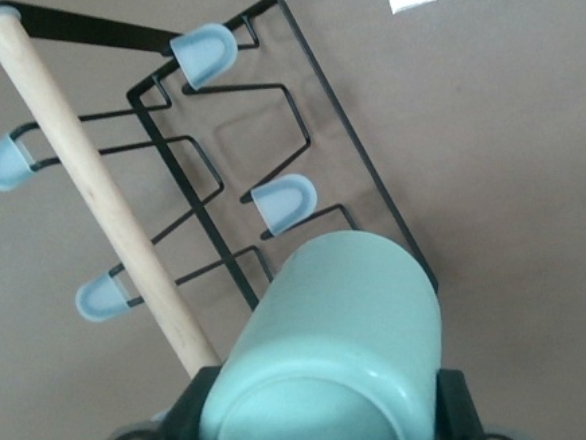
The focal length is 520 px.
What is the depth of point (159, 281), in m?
0.201
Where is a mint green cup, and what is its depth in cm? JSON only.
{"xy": [319, 411], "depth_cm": 11.3}
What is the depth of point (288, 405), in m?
0.113
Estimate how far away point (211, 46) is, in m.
0.208
